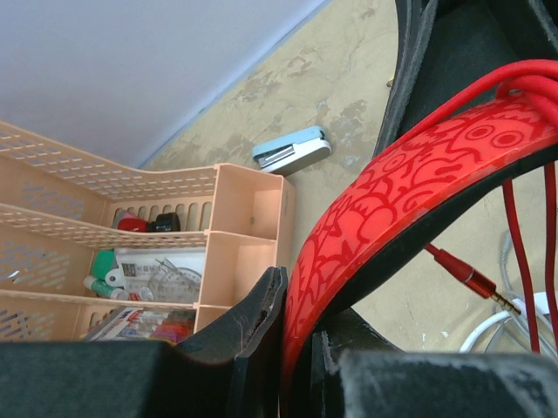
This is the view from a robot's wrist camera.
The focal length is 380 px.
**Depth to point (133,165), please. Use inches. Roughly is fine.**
26

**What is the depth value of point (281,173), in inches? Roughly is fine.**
20

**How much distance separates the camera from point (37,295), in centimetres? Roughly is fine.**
42

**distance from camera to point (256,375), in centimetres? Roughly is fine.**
7

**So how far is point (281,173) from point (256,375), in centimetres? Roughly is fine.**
44

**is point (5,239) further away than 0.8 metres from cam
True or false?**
False

